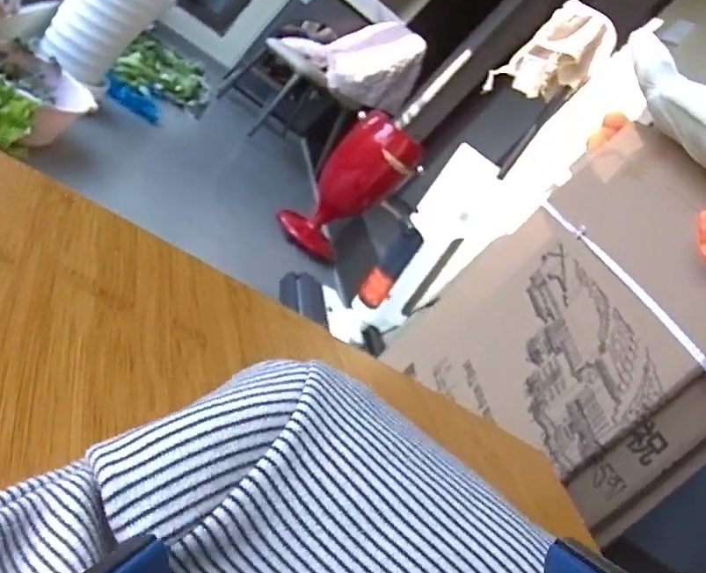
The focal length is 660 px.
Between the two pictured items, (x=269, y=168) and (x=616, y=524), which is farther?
(x=269, y=168)

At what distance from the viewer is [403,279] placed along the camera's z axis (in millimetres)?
1613

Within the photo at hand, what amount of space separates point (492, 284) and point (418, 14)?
10.933 ft

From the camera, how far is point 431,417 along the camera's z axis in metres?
0.448

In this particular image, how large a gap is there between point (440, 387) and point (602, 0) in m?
3.146

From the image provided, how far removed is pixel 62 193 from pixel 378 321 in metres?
1.327

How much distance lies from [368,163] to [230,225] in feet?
1.598

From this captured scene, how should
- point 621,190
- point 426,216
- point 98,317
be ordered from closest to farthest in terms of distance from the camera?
point 98,317, point 621,190, point 426,216

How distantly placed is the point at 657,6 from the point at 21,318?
203.4cm

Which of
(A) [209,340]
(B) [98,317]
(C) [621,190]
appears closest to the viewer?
(B) [98,317]

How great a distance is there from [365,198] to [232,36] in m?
2.036

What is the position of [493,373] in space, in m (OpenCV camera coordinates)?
(0.194, 0.117, 0.891)

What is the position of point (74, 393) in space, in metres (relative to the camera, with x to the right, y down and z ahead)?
(-0.101, 0.036, 0.221)

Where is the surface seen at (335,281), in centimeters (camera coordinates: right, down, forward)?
(-5.7, -1.6, 216.3)

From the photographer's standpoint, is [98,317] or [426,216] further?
[426,216]

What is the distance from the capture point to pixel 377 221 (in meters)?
2.173

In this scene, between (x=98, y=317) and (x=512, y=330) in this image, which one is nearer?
(x=98, y=317)

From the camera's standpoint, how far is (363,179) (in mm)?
2149

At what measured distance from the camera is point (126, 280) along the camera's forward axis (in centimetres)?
30.5

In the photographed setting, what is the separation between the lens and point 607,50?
1408mm

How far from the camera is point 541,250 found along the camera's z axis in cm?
98.2

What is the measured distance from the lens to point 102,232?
12.67 inches

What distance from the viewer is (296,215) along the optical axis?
2.340 metres
